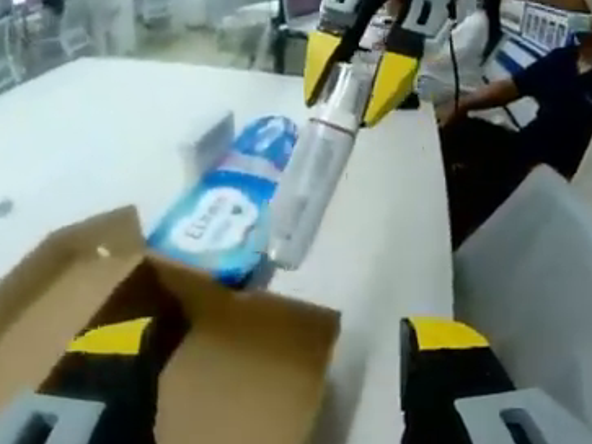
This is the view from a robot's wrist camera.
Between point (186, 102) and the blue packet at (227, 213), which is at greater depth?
point (186, 102)
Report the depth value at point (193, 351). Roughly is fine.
about 28cm
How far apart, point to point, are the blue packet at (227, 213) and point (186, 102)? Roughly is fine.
about 42cm
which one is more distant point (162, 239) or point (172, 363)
point (162, 239)
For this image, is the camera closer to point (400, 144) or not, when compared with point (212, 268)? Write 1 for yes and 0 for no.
0
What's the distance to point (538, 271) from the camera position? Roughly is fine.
about 27cm
